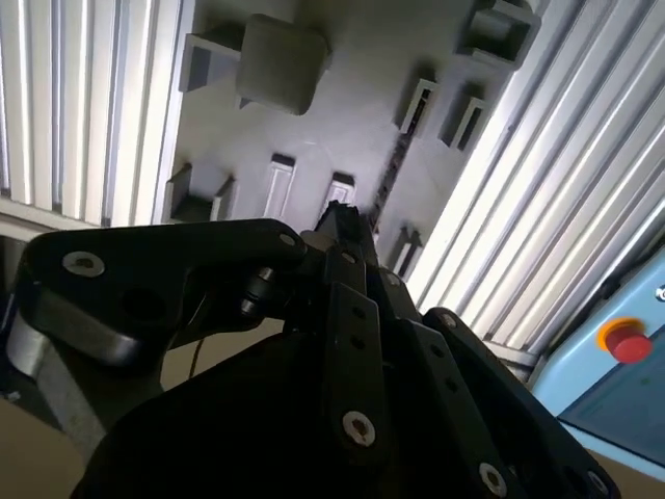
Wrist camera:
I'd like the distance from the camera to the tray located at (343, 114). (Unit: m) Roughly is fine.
The depth is 0.29m.
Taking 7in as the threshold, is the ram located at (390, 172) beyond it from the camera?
yes
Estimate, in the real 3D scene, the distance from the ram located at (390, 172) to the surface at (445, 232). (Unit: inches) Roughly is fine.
3in
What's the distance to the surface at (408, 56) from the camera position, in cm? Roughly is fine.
Depth: 27cm.
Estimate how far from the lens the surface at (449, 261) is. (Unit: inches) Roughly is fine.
Around 14in.
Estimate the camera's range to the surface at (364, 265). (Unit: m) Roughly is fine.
Somewhere near 0.12m.
